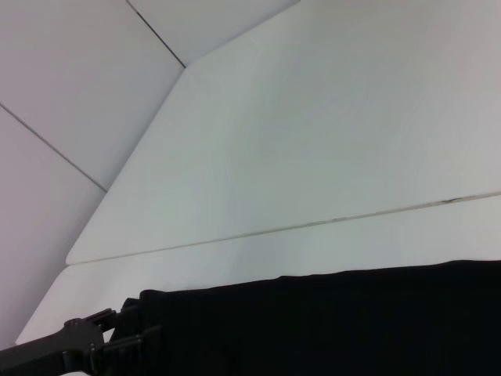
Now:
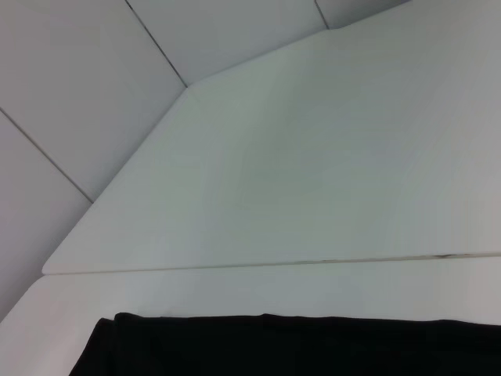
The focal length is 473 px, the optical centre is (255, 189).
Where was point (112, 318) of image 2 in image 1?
[137, 297]
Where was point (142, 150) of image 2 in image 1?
[148, 135]
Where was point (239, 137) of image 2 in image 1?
[242, 111]
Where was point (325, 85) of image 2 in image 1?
[321, 50]
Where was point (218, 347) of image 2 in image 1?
[241, 311]
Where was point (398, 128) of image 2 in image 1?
[397, 82]
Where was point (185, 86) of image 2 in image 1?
[184, 67]
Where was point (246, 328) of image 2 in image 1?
[265, 291]
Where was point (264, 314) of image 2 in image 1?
[282, 276]
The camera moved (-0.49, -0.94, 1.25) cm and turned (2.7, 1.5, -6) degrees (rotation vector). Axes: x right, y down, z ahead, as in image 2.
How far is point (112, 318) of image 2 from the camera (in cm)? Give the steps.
Match in image 1: (137, 297)
Lens distortion: small
Corrected for the turn = (137, 297) rotated by (-2.7, -1.5, 6) degrees = (110, 308)
Parallax in y = 308 - 318 = -10 px
Pixels from centre = 308 - 189 = 119 px
Depth = (focal length × move down - pixels from centre × move ahead) / parallax = (473 × (-0.94) - 119 × 1.25) / (-10) = (-444.62 - 148.75) / (-10) = -593.37 / (-10) = 59.3 cm
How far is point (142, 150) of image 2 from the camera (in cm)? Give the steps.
Match in image 1: (148, 135)
Lens distortion: small
Corrected for the turn = (148, 135) rotated by (-2.7, -1.5, 6) degrees = (141, 146)
Parallax in y = 146 - 150 = -4 px, too small to triangulate
Depth ≈ 102.3 cm
